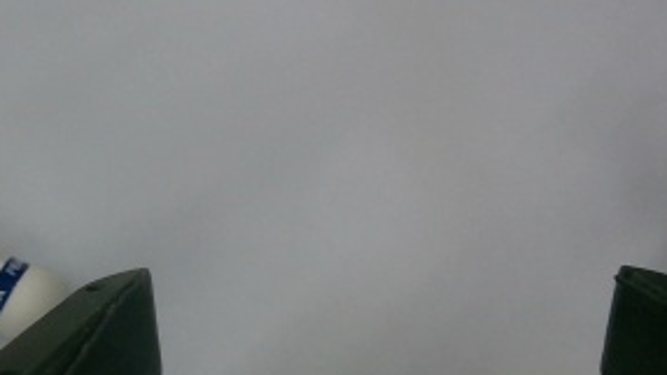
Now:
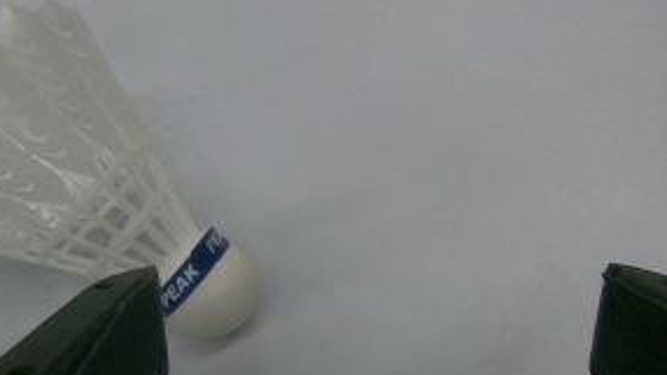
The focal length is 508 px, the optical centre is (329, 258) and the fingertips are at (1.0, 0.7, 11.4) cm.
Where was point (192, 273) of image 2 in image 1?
[0, 293]
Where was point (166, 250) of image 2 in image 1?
out of view
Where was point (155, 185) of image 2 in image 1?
out of view
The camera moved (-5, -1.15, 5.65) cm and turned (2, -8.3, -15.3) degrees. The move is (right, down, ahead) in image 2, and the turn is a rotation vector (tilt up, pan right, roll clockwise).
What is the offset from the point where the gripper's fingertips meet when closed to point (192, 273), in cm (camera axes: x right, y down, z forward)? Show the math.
In image 1: (0, 293)
Lens distortion: small
With the camera's turn undone = (0, 293) rotated by (-2, 8.3, 15.3) degrees = (95, 235)
Disparity in x = 95 - 192 = -97 px
Pixels from centre = 95 - 329 = -234 px
Depth = (focal length * move right - pixels from centre * move ahead) / disparity = (508 * (-5) - (-234) * 5.65) / (-97) = (-2540 - (-1322.1)) / (-97) = -1217.9 / (-97) = 12.6 cm
Right of the camera = (x - centre x) * depth / focal length = (192 - 329) * 12.6 / 508 = -3.4 cm
Down from the camera = (y - centre y) * depth / focal length = (273 - 258) * 12.6 / 508 = 0.4 cm
From the fingertips = (right, down, depth) - fingertips = (-3.4, 0.4, 12.6) - (1.0, 0.7, 11.4) = (-4.4, -0.3, 1.2) cm
Between the fingers? maybe
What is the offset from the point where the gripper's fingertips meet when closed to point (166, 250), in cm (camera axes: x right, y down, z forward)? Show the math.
In image 1: out of view, so can't triangulate
Depth by eye: about 12.0 cm
Right of the camera = (x - centre x) * depth / focal length = (166 - 329) * 12.0 / 508 = -3.9 cm
Down from the camera = (y - centre y) * depth / focal length = (250 - 258) * 12.0 / 508 = -0.2 cm
From the fingertips = (right, down, depth) - fingertips = (-3.9, -0.2, 12.0) - (1.0, 0.7, 11.4) = (-4.9, -0.9, 0.6) cm
Between the fingers? maybe
